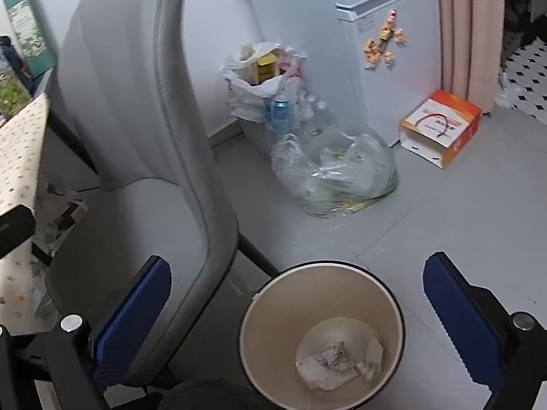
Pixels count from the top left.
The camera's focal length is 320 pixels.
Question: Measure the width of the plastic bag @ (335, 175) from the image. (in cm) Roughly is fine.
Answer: 35 cm.

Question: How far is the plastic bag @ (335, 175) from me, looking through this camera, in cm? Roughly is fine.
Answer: 92 cm.

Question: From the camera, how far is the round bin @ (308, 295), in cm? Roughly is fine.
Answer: 54 cm.

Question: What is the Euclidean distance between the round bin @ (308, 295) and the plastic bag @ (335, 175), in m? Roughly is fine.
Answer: 0.44 m.

